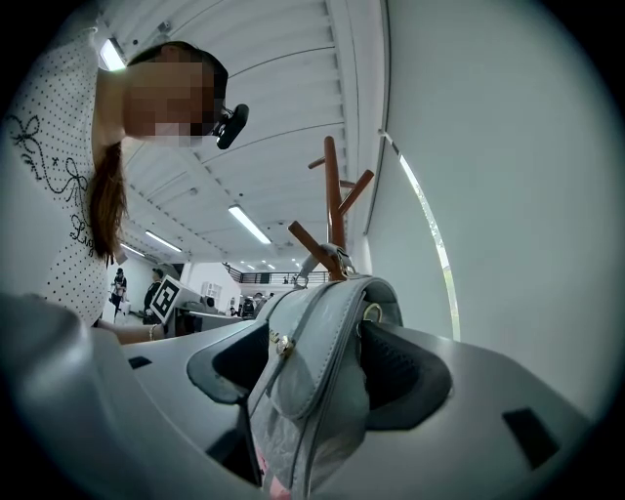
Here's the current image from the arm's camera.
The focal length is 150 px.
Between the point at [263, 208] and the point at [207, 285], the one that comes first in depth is the point at [263, 208].
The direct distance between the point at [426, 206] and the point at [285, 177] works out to 1.72m.
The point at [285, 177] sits 1.86m from the camera.
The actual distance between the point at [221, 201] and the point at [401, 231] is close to 2.60m.
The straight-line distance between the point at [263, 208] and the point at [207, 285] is 4.90m.
